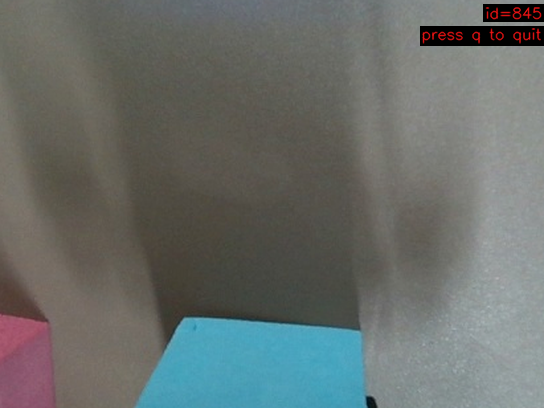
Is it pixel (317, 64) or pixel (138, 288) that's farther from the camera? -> Out of pixel (317, 64) and pixel (138, 288), the one further from the camera is pixel (138, 288).
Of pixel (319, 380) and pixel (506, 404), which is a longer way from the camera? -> Of the two, pixel (319, 380) and pixel (506, 404), the farther is pixel (506, 404).
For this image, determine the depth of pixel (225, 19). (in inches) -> Along the camera's viewing axis, pixel (225, 19) is 6.2 inches out.
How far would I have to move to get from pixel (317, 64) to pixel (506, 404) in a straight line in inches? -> The straight-line distance between pixel (317, 64) and pixel (506, 404) is 5.0 inches.
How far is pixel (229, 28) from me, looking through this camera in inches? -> The distance between the lens and pixel (229, 28) is 6.2 inches.
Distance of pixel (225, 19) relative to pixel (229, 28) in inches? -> The real-world distance between pixel (229, 28) and pixel (225, 19) is approximately 0.1 inches.
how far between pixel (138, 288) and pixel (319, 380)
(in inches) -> The real-world distance between pixel (138, 288) and pixel (319, 380) is approximately 3.1 inches.
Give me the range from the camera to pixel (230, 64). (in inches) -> The scene depth at pixel (230, 64) is 6.3 inches.
